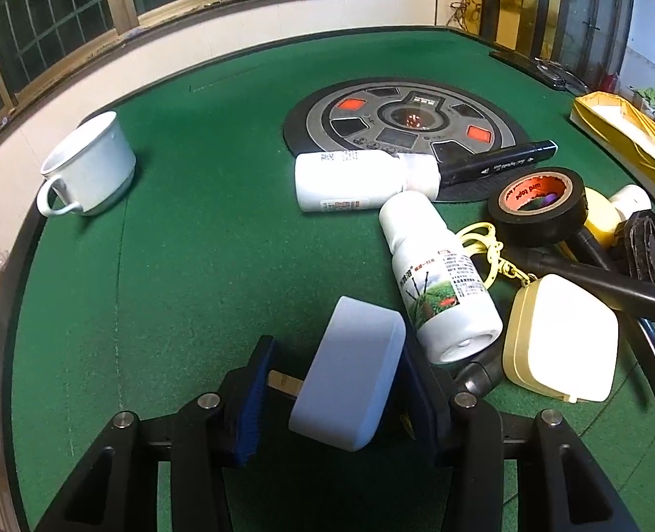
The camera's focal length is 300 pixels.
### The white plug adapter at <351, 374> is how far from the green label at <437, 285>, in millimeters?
47 mm

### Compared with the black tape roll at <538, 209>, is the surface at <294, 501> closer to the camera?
yes

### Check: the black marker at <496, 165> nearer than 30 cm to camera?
yes

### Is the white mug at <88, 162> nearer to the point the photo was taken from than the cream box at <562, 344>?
no

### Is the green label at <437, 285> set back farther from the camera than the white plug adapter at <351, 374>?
yes

